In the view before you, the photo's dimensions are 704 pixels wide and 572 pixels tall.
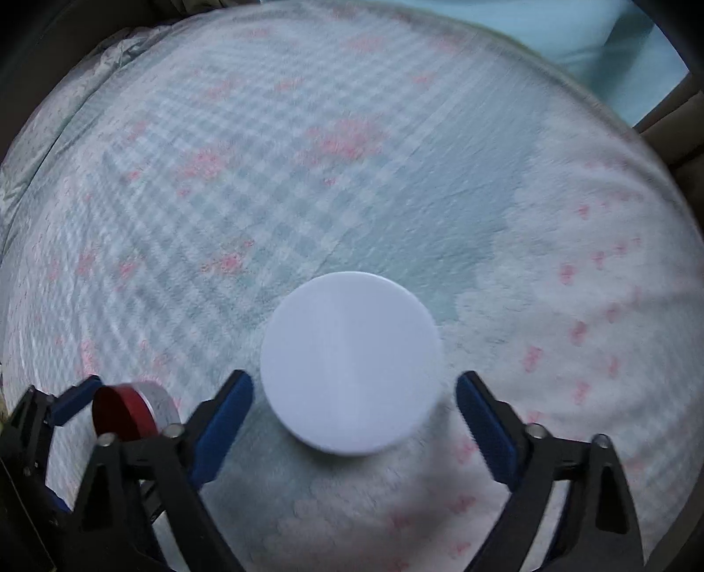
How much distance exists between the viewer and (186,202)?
0.16m

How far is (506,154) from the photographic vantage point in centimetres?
14.7

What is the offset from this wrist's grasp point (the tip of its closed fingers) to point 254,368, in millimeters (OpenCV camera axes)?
(-54, 0, 5)

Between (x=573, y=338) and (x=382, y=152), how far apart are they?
6.53 inches

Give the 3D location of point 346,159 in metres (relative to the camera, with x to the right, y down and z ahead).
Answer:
(-0.004, -0.088, 0.152)

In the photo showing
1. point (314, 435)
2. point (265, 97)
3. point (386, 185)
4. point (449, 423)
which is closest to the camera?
point (314, 435)

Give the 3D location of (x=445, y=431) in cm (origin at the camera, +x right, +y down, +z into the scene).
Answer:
(4.7, 6.7, 12.1)

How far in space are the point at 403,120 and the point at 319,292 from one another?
0.14 m

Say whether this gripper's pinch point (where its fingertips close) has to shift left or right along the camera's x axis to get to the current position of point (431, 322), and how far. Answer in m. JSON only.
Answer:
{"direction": "right", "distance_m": 0.027}

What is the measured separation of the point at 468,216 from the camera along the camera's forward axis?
14.0 centimetres

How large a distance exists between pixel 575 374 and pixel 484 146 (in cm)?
16.1

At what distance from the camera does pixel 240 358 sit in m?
0.14

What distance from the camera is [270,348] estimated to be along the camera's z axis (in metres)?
0.10

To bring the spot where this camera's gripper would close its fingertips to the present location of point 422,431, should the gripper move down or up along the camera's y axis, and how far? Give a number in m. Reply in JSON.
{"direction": "down", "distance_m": 0.030}

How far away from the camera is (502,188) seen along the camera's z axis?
142 mm

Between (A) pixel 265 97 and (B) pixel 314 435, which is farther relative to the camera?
(A) pixel 265 97

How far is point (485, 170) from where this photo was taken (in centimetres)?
14.5

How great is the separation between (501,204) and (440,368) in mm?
114

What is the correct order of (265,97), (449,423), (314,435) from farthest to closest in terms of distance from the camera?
1. (265,97)
2. (449,423)
3. (314,435)

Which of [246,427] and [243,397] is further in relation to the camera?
[246,427]

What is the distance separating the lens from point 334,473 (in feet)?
0.40

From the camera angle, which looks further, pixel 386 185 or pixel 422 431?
pixel 386 185

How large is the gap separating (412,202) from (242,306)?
0.11 meters

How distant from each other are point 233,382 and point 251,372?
3.3cm

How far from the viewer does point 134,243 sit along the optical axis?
0.506 ft

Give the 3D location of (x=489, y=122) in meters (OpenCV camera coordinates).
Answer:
(0.104, -0.135, 0.153)

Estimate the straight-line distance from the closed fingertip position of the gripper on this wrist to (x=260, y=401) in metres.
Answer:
0.05
